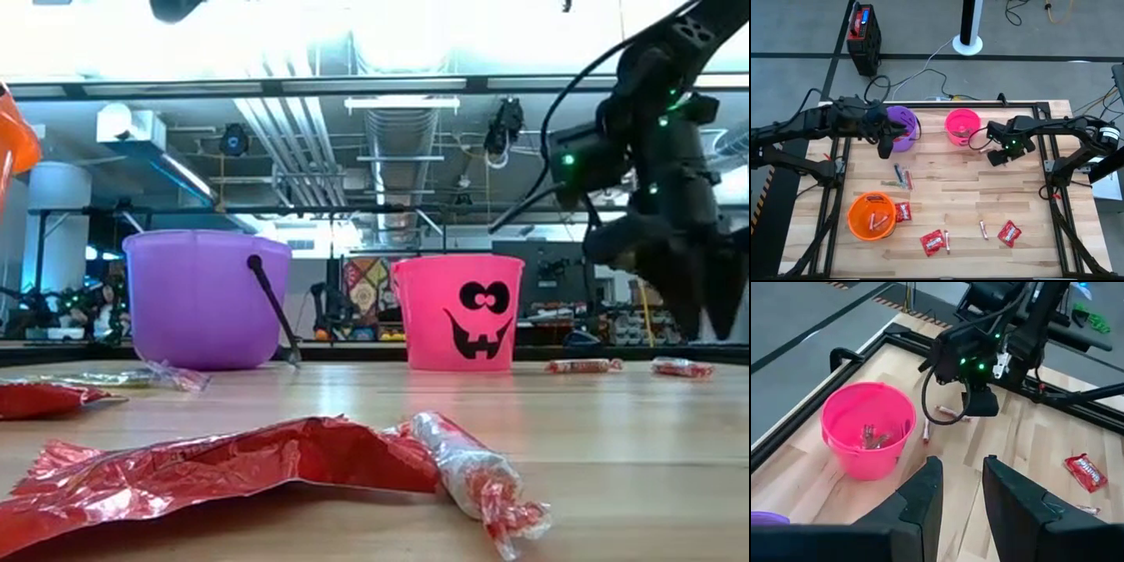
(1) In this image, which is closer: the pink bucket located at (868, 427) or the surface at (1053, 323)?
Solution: the pink bucket located at (868, 427)
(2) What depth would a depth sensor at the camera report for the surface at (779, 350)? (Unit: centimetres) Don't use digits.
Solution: one hundred ninety-one centimetres
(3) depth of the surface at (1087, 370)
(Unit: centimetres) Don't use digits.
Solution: two hundred forty-seven centimetres
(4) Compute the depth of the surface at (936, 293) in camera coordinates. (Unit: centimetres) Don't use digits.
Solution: two hundred ninety-six centimetres
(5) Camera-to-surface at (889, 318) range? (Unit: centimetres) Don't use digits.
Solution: two hundred forty-eight centimetres
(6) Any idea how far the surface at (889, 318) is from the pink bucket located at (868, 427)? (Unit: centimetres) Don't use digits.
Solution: two hundred twenty centimetres
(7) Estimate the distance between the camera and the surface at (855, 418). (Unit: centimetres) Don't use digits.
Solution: fifty centimetres
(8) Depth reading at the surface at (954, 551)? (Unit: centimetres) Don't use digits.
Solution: forty-two centimetres
